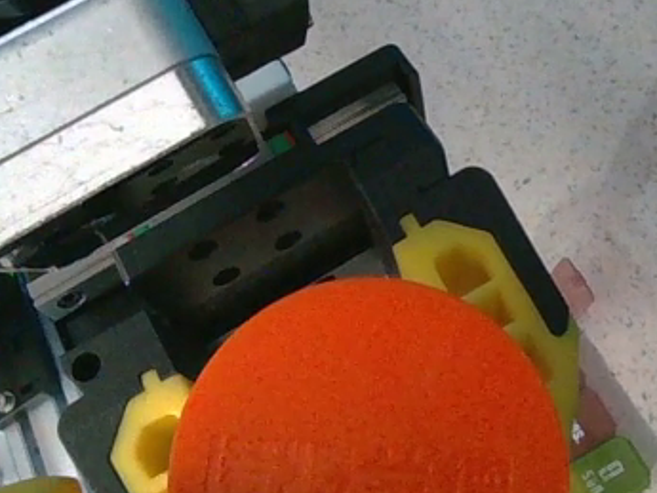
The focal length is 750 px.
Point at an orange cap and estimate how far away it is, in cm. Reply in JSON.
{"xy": [370, 457], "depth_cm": 8.9}
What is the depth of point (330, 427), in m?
0.09
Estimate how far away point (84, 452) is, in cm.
14.4
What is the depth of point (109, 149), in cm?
9.5
